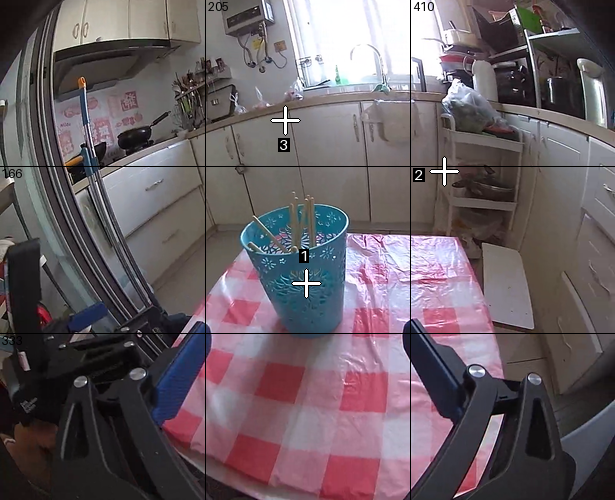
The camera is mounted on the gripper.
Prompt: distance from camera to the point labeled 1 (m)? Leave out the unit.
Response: 0.264

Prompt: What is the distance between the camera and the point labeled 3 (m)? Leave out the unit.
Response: 1.090

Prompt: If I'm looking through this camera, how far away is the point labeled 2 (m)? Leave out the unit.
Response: 0.979

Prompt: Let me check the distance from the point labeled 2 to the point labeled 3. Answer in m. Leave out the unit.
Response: 0.853

